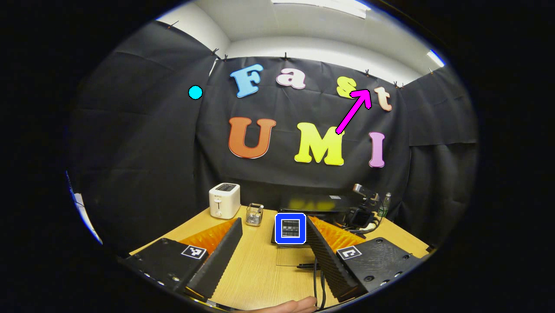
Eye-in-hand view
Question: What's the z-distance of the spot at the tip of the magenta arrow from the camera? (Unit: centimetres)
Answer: 79.4 cm.

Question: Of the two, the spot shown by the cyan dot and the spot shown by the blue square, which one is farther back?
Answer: The spot shown by the cyan dot.

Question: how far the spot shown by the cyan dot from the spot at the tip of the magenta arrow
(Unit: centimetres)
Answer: 124.5 cm.

